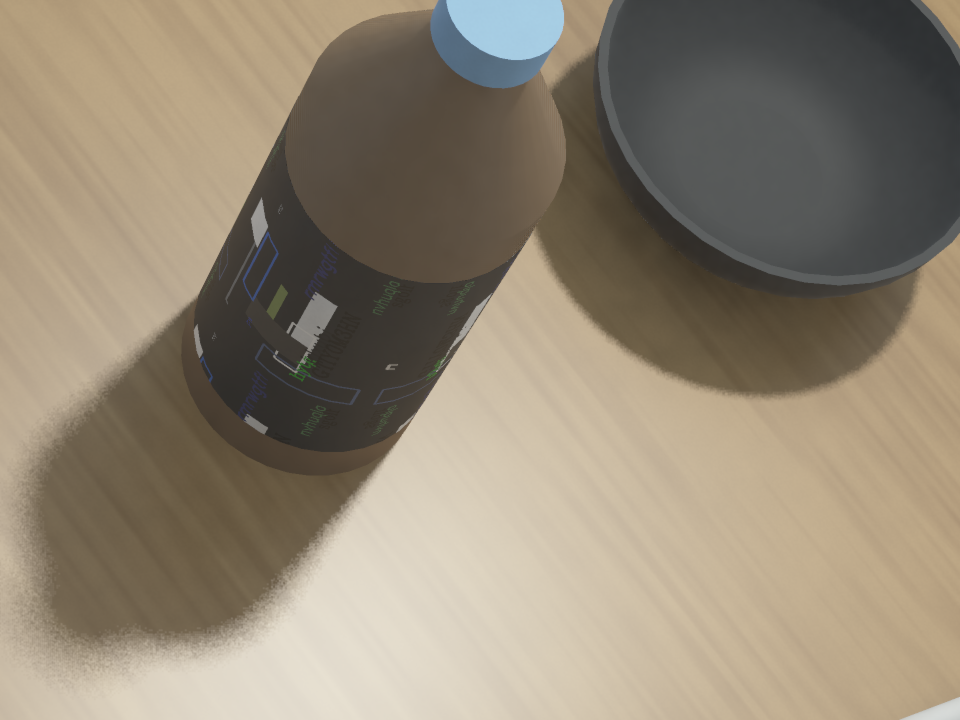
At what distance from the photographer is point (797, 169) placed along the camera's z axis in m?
1.158

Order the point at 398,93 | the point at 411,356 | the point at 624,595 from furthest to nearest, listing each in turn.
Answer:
the point at 624,595
the point at 411,356
the point at 398,93

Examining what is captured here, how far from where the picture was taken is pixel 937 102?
45.47 inches

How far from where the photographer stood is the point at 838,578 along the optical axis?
109.8 centimetres

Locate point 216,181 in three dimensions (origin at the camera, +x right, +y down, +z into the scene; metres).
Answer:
(-0.076, -0.051, 1.097)

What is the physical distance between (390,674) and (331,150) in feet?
0.541

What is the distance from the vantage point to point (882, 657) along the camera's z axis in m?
1.090

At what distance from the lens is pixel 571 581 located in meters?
1.071

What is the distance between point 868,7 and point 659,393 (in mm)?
144

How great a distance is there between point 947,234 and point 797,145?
2.70 inches

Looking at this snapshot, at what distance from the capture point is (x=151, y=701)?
1.014 meters

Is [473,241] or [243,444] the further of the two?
[243,444]

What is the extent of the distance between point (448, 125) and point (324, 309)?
0.076 meters

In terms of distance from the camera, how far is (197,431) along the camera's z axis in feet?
3.466

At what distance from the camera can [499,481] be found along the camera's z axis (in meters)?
1.079

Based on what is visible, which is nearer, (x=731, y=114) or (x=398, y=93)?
(x=398, y=93)

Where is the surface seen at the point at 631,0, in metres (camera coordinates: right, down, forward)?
(0.045, -0.107, 1.131)
